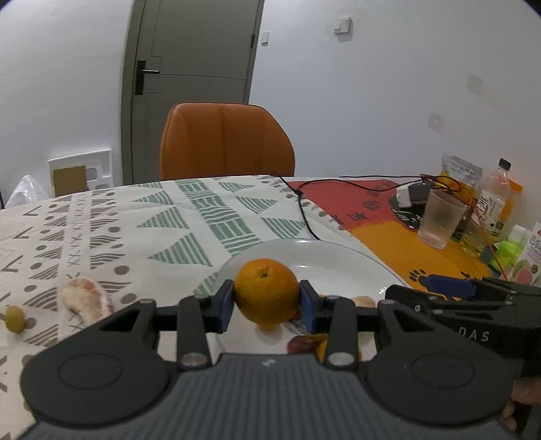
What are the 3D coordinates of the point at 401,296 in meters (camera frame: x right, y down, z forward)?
(0.102, 0.054, 0.168)

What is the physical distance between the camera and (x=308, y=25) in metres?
0.997

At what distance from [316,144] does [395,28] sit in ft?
2.211

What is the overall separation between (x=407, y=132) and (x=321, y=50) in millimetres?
615

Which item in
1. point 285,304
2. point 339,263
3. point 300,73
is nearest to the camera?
point 285,304

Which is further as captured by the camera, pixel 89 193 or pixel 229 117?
pixel 229 117

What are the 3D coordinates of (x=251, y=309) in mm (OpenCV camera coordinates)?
(-9, 44, 126)

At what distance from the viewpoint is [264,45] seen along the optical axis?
53.60 inches

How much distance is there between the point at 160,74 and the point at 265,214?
1408mm

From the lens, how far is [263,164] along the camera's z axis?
85.1 centimetres

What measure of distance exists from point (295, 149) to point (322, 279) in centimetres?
113.2

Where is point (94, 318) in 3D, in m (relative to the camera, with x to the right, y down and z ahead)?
(-0.158, 0.084, 0.176)

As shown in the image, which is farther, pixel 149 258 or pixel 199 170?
pixel 199 170

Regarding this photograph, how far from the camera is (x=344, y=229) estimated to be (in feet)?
1.287

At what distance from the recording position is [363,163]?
3.106 feet

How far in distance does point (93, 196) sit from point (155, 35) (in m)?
1.355

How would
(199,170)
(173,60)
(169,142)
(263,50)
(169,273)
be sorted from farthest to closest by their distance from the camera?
(263,50)
(173,60)
(199,170)
(169,142)
(169,273)

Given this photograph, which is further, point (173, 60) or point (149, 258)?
point (173, 60)

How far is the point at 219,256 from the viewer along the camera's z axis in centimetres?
30.7

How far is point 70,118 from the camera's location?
3.502 feet

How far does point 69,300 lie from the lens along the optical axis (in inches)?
7.32

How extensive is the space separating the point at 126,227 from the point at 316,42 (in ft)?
3.987

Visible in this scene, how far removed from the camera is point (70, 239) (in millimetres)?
274
